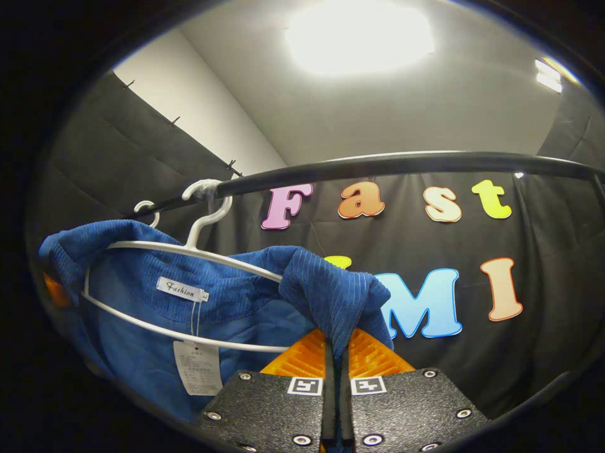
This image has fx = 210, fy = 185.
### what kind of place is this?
an indoor space with black curtains and a clothes rail

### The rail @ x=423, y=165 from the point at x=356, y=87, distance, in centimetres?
approximately 197.9 centimetres

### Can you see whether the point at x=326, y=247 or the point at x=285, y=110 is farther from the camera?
the point at x=285, y=110

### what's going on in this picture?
a gripper with orange fingers is pinching the collar of a blue corduroy garment on a hanger, with colorful letters on a dark backdrop behind it.

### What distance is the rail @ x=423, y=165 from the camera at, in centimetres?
approximately 12.0 centimetres

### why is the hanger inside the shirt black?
the hanger inside the garment is actually white, not black.

